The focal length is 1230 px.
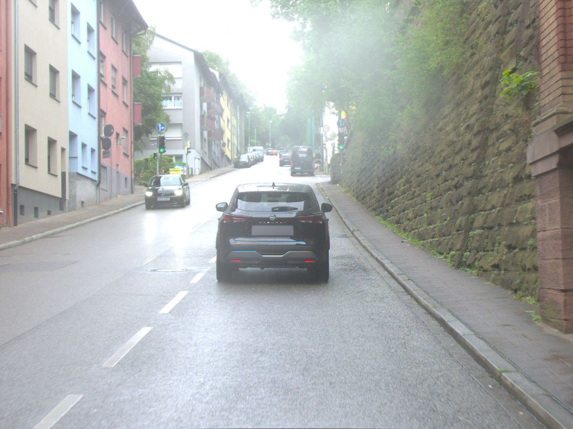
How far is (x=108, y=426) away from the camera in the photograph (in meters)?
8.21

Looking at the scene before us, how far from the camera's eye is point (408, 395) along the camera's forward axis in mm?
9532

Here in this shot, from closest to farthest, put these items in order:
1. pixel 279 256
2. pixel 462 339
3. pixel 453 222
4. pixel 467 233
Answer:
1. pixel 462 339
2. pixel 279 256
3. pixel 467 233
4. pixel 453 222

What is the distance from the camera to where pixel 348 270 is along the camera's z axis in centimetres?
2293

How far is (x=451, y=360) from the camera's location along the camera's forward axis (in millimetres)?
11513

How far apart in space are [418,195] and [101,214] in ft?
61.4

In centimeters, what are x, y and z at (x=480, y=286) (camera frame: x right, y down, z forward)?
(283, 104, 1789)

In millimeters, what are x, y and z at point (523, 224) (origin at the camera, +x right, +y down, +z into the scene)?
(3280, 134, 17012)

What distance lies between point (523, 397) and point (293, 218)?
979 centimetres

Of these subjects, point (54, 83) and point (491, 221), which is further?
point (54, 83)

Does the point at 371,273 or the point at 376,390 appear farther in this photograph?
the point at 371,273

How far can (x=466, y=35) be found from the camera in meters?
28.2

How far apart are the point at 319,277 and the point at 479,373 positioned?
8.44 metres

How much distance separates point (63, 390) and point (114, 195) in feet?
161

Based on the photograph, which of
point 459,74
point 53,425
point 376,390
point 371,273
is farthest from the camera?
point 459,74

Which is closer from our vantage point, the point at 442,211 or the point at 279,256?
the point at 279,256

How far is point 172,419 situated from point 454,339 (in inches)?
204

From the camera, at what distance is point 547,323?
43.0 ft

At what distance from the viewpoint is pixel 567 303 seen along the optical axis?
12055 mm

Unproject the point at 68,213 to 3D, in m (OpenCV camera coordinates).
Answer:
(-8.28, -0.02, 46.67)

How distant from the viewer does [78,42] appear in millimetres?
48949

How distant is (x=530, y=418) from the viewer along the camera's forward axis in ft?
28.3

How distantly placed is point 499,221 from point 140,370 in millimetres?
9518
